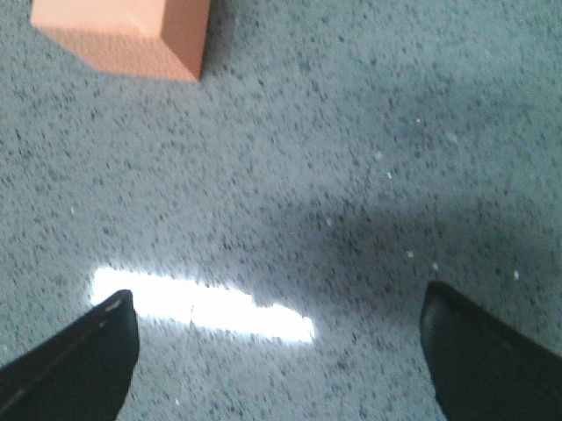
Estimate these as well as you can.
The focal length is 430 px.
Pixel (x=496, y=409) sits 8.3 centimetres from the camera.
Pixel (x=342, y=281) has a depth from the camera of 23.0 centimetres.
The camera is separated from pixel (x=94, y=395) by 9.1 centimetres.
The camera depth at pixel (x=262, y=305) is 23.4 centimetres.
Checking pixel (x=164, y=303) against pixel (x=75, y=22), the one with less depth is pixel (x=75, y=22).
The estimated distance from pixel (x=342, y=281) to pixel (x=123, y=171) is 13.6 centimetres.
Between pixel (x=496, y=409) and pixel (x=94, y=395), the distance is 8.0 centimetres.
